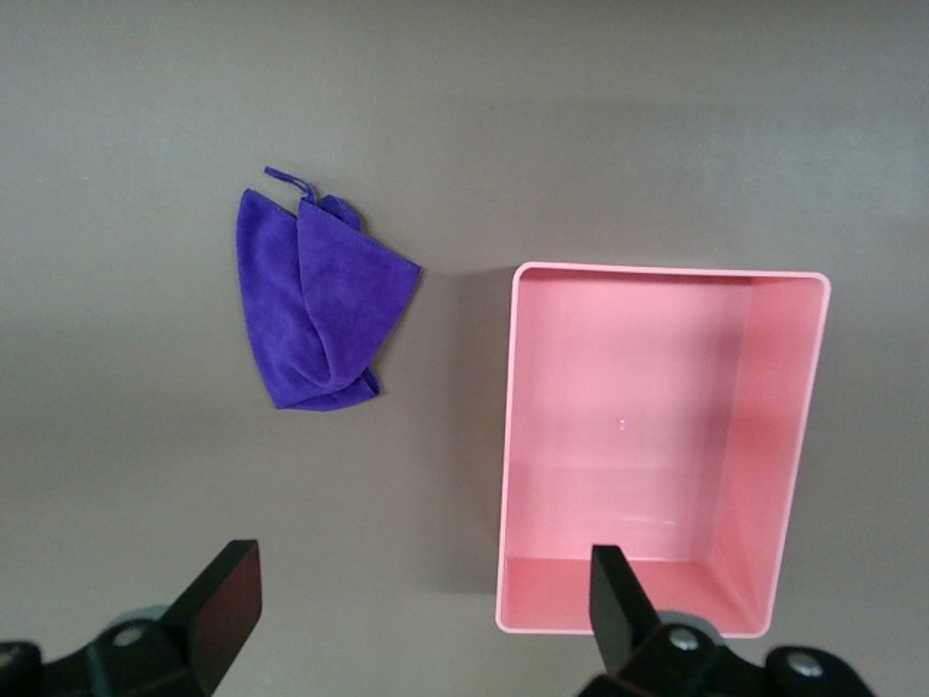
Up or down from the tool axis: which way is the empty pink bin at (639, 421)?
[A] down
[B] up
A
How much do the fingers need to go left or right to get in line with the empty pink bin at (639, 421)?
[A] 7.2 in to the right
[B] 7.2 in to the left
A
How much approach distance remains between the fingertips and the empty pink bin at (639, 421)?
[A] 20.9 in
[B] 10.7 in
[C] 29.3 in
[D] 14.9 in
D
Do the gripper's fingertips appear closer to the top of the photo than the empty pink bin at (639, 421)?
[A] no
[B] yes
A
